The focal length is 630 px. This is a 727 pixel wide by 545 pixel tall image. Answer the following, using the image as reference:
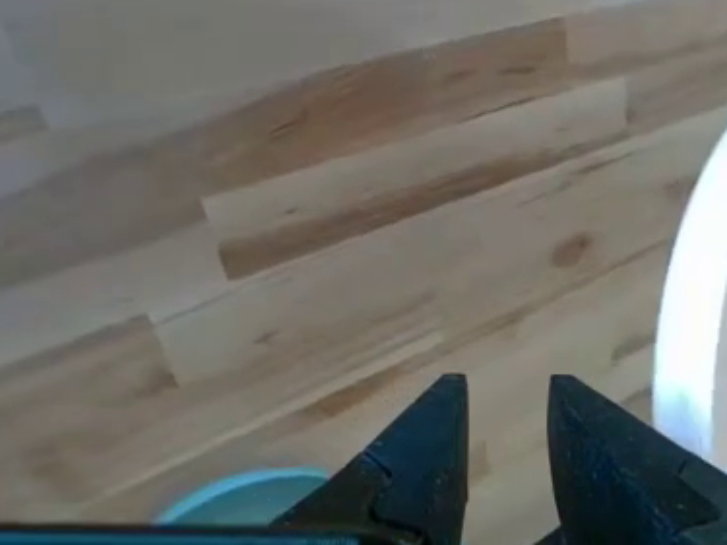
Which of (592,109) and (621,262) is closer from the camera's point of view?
(592,109)

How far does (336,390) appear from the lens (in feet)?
1.236

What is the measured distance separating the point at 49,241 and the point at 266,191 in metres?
0.096

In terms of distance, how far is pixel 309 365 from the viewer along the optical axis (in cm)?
36.4

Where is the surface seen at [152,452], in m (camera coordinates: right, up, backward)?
(-0.108, -0.094, -0.340)

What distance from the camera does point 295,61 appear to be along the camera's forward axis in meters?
0.310

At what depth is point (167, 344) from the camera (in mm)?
326

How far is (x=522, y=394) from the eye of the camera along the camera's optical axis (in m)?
0.446

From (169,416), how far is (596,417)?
29.3 centimetres

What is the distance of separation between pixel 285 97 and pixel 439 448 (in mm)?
265

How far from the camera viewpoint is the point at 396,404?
1.307ft

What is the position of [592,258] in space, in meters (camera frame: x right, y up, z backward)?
(0.165, 0.010, -0.436)

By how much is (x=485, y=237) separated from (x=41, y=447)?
26.0 centimetres

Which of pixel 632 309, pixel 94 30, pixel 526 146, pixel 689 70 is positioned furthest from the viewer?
pixel 632 309

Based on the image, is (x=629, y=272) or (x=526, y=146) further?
(x=629, y=272)

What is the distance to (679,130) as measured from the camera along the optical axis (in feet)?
1.427

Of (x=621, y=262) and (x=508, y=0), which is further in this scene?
(x=621, y=262)

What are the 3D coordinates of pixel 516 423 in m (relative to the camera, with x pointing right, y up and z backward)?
(0.114, -0.113, -0.454)

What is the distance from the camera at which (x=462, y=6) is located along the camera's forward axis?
0.336 metres

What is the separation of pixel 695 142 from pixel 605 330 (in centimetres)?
15.8

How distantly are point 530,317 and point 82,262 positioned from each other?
0.897 ft

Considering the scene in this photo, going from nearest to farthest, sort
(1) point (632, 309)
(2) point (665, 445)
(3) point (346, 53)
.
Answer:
(2) point (665, 445)
(3) point (346, 53)
(1) point (632, 309)

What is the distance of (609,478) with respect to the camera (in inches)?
2.72
